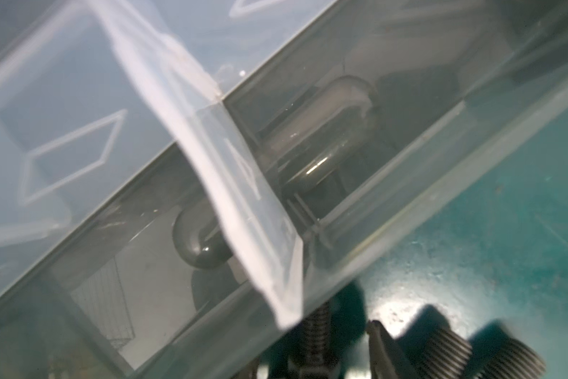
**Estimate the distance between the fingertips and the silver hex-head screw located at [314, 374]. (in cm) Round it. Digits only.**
1

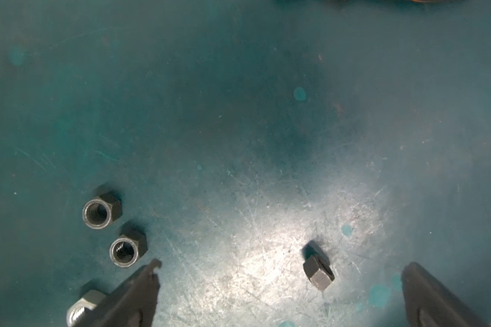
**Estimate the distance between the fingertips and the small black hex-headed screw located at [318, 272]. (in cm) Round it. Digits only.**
9

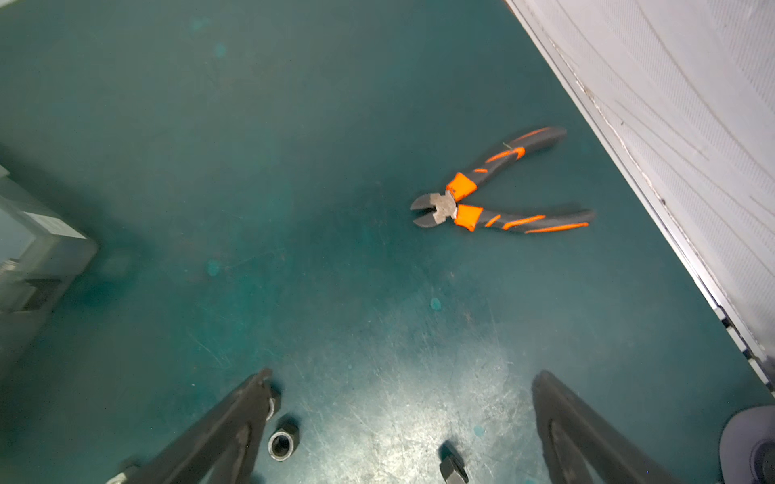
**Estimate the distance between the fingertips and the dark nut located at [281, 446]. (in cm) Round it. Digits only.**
20

